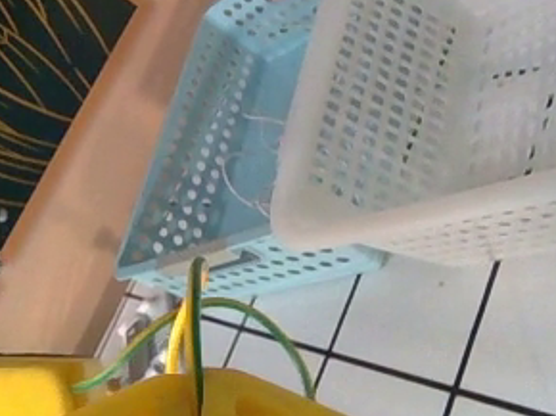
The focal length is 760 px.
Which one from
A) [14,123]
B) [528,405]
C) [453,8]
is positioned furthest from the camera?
[14,123]

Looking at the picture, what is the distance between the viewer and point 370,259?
0.48 m

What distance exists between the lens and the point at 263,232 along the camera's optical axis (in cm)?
45.9

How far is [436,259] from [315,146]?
0.09m

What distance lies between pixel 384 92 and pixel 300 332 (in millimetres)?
168

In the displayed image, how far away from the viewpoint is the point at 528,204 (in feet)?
0.98

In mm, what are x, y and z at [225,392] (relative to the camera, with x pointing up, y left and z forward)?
(-20, 6, 86)

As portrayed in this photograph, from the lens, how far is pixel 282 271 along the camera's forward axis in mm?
518

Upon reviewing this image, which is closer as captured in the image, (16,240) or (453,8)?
(453,8)

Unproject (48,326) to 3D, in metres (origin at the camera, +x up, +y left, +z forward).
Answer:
(-0.123, 0.237, 0.775)

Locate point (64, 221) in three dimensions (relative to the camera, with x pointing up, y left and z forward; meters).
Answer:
(-0.015, 0.225, 0.782)

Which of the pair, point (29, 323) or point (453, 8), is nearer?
point (453, 8)

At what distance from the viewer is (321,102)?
0.45m

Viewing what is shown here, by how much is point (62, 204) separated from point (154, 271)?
28.5 cm

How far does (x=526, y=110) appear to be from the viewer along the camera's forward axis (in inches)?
18.21

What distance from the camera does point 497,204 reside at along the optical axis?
0.31 metres

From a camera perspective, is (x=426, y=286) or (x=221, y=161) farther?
(x=221, y=161)

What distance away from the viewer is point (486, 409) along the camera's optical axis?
15.46 inches

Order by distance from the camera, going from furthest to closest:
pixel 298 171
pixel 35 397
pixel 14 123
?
pixel 14 123, pixel 298 171, pixel 35 397

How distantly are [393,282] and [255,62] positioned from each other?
0.33 meters

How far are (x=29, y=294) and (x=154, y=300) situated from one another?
0.18 m

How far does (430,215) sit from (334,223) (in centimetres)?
5.8

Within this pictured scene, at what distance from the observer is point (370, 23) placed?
491 millimetres
